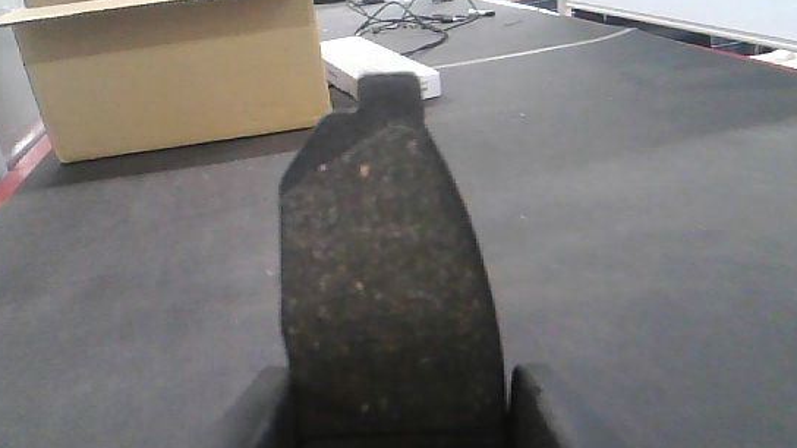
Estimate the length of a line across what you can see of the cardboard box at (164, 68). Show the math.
Physical size ≈ 43.5 cm
Opposite edges: (33, 87), (318, 46)
Size in the image = √((318 − 33)² + (87 − 46)²) = 288 px
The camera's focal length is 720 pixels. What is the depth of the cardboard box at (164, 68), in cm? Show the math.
Depth = focal length × physical size / size in the image = 720 × 43.5 / 288 = 108.8 cm
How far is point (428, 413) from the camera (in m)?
0.113
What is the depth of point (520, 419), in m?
0.111
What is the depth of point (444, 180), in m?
0.119
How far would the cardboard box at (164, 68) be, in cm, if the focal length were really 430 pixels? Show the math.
Depth = focal length × physical size / size in the image = 430 × 43.5 / 288 = 64.9 cm
